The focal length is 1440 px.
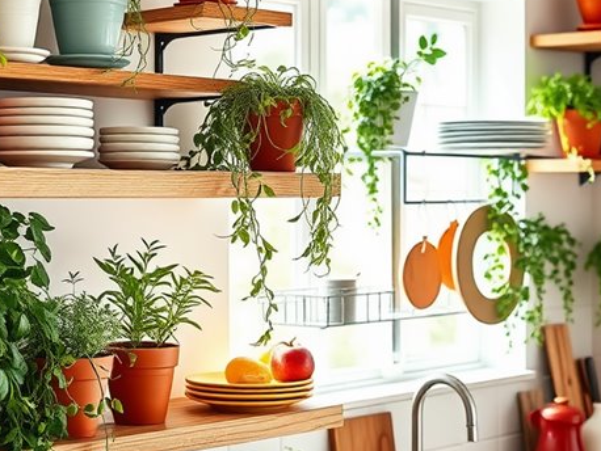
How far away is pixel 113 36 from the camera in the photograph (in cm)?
266

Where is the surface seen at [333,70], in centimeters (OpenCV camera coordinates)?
(9, -41, 375)

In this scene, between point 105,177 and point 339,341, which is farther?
point 339,341

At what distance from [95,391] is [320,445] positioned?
100cm

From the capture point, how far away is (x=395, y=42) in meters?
3.85

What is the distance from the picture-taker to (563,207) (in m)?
4.26

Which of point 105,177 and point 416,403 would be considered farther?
point 416,403

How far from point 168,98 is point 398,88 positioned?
75cm

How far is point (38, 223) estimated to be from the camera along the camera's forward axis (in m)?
2.63

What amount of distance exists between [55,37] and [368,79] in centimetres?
104

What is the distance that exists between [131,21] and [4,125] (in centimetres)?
48

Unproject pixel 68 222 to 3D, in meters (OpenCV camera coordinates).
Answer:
(-0.47, -0.01, 2.90)

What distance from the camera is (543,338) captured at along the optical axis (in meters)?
4.16

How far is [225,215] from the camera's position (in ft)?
10.6

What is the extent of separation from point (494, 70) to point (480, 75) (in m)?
0.05

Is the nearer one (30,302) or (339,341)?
(30,302)

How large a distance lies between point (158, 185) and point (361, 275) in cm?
126

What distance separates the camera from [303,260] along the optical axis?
361 cm

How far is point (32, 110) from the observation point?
8.08 feet

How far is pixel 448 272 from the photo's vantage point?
3.89 m

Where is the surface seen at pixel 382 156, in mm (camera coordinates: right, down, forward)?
(208, -175, 3651)
